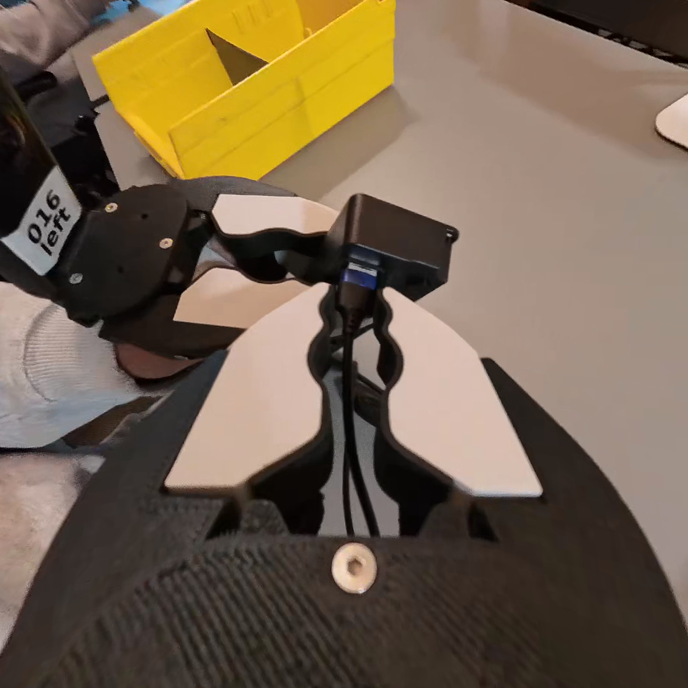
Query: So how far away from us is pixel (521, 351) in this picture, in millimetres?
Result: It's about 270 millimetres away.
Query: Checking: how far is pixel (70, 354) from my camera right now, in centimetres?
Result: Maybe 23.4 centimetres.
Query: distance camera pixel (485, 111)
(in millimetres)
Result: About 384 millimetres.
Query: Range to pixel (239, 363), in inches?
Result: Roughly 3.7 inches from the viewpoint.
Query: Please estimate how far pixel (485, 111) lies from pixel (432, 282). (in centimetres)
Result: Close to 36.3 centimetres.
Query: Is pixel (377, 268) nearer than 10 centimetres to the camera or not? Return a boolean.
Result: False
